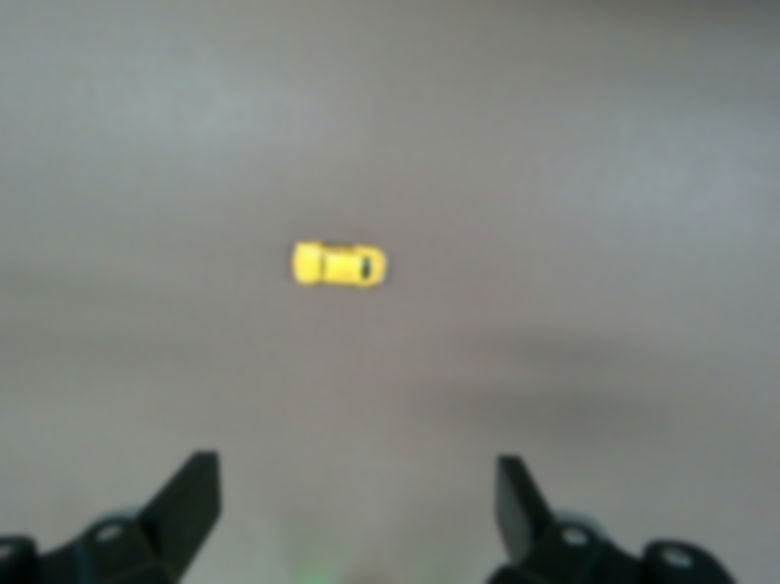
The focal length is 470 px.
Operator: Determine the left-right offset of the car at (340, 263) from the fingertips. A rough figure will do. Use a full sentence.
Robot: Compared with the fingertips, the car at (340, 263) sits off to the side by 2 inches left.
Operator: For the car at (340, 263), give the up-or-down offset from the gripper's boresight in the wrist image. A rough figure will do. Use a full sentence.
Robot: In end-effector coordinates, the vertical delta from the gripper's pointing axis to the car at (340, 263) is 2 inches up.
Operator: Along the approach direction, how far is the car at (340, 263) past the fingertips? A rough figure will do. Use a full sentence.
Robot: The remaining forward travel before the fingers are even with the car at (340, 263) is 15 inches.
